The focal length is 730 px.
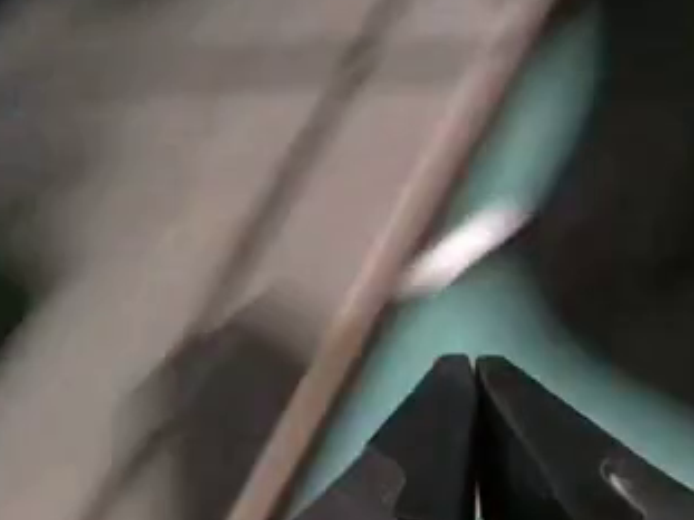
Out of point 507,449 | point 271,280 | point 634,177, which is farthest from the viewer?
point 271,280

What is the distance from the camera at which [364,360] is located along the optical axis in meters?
0.491

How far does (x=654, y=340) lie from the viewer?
37.0 cm

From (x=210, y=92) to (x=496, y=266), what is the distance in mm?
2305

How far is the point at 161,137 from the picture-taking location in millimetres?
2659

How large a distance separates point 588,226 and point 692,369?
0.116m

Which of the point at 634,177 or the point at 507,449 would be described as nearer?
the point at 507,449

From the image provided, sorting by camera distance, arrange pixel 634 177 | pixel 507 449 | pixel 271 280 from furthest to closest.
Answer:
pixel 271 280 > pixel 634 177 > pixel 507 449

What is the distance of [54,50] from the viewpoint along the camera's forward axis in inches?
139.54

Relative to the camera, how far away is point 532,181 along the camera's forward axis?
481 millimetres

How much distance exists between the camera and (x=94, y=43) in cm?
348.2

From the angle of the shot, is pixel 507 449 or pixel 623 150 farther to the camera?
pixel 623 150

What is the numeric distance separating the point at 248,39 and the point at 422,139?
3.727 feet

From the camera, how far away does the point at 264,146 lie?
7.253 feet

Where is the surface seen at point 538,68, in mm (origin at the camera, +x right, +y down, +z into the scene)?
(144, -144, 531)

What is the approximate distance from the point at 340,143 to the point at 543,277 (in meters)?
1.589

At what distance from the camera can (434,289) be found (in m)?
0.484

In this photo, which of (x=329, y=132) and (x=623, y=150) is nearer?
(x=623, y=150)

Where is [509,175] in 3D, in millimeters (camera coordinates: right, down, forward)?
(114, -59, 496)

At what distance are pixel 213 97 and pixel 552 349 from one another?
233.4cm

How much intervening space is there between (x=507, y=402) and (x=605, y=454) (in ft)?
0.054

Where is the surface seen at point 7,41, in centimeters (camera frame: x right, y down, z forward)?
(-159.8, -103.7, 354.8)

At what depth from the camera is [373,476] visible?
0.068 meters
